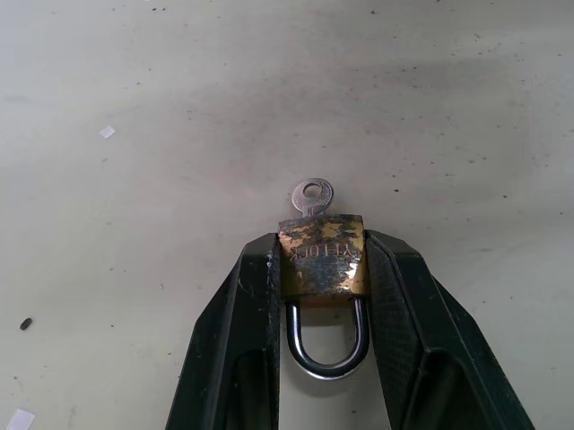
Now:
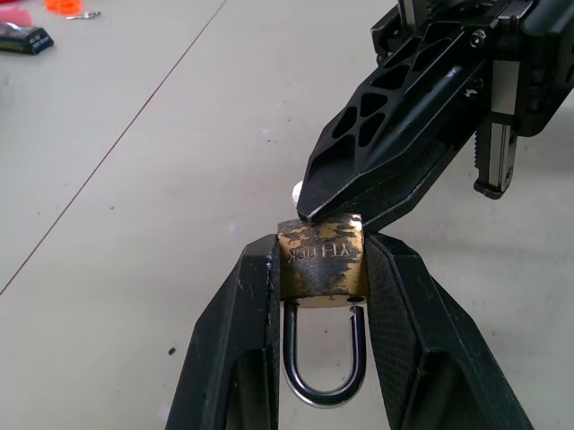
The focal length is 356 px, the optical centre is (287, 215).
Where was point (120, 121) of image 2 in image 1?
out of view
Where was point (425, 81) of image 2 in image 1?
moved
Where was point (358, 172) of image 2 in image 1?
moved
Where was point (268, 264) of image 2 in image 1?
on the gripper
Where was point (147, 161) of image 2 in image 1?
out of view
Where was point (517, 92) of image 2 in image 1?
moved
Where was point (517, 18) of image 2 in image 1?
moved
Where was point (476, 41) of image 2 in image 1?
moved
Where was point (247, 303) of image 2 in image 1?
on the gripper
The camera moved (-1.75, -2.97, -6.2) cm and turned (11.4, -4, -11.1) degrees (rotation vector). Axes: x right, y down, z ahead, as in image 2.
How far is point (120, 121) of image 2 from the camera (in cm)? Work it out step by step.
Match in image 1: out of view, so can't triangulate
Depth by eye ≈ 25.6 cm
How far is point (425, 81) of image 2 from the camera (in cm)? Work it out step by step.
Match in image 1: it moved, so can't triangulate
Depth by eye ≈ 9.6 cm
